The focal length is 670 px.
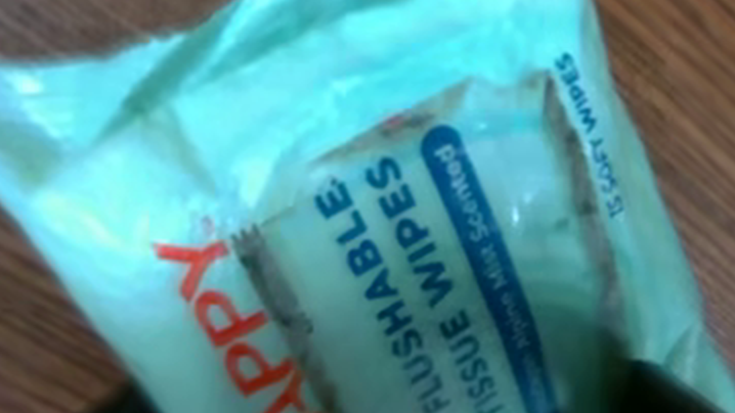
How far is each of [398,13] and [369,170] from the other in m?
0.03

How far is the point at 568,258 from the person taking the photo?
86mm

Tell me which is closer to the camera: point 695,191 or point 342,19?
point 342,19

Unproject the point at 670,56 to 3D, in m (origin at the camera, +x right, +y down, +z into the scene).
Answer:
(0.052, -0.026, 0.110)

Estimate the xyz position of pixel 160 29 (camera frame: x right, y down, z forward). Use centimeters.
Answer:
(-2.9, -2.5, 9.4)

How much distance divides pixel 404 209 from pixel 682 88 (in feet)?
0.21

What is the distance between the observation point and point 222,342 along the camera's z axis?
0.08 meters

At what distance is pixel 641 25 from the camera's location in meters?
0.11

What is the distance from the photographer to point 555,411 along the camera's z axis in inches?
3.49

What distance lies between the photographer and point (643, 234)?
0.352ft

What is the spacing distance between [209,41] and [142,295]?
0.120ft

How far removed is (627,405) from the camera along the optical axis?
9.0 centimetres

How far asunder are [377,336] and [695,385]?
71 mm

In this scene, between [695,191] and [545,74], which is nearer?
[545,74]

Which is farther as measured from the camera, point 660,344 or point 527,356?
point 660,344

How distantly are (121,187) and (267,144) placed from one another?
0.02 m

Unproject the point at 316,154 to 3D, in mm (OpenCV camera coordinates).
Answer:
(-6, -6, 78)

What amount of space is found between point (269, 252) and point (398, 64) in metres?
0.03

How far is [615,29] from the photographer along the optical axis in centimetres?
10.7

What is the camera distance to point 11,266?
0.318ft

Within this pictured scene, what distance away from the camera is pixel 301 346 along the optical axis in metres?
0.08
